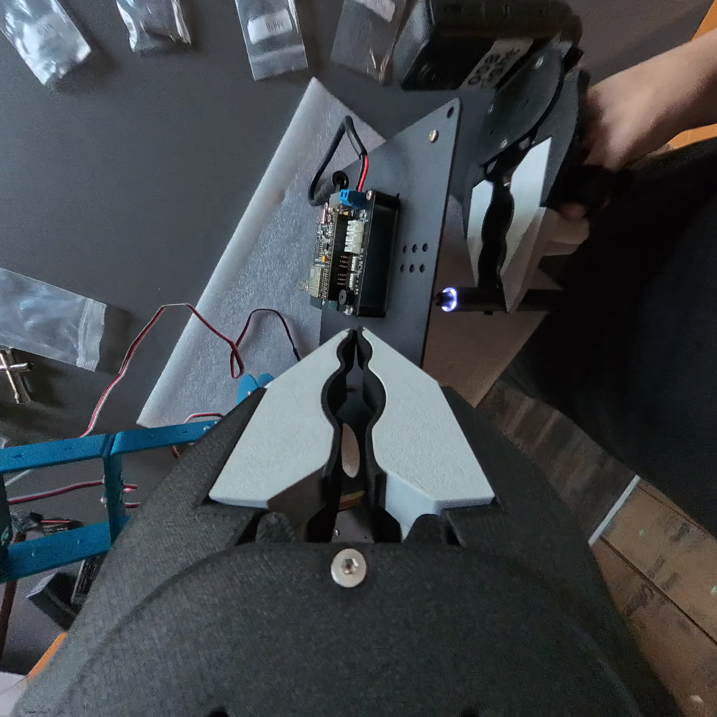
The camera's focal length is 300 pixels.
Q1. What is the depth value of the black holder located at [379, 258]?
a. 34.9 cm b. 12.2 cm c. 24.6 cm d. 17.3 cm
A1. d. 17.3 cm

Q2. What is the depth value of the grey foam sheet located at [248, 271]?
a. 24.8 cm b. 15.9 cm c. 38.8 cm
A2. a. 24.8 cm

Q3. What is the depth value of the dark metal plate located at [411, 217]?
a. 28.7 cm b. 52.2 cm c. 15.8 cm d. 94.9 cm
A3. c. 15.8 cm

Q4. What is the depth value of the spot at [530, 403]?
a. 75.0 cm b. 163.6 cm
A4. b. 163.6 cm

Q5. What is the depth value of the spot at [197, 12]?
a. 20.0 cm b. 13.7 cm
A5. a. 20.0 cm

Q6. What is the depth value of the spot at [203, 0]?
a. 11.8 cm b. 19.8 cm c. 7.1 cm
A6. b. 19.8 cm

